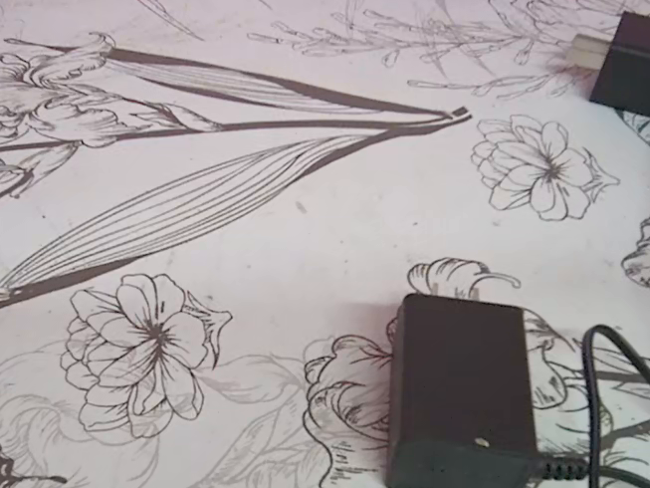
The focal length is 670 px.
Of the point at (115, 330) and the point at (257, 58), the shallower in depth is the point at (115, 330).
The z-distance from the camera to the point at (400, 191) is 0.277 m.
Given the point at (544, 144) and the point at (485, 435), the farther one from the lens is the point at (544, 144).
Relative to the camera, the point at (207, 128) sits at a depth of 0.300 m.
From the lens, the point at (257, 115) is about 0.309 m away.
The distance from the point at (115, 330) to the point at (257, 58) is 0.173 m.
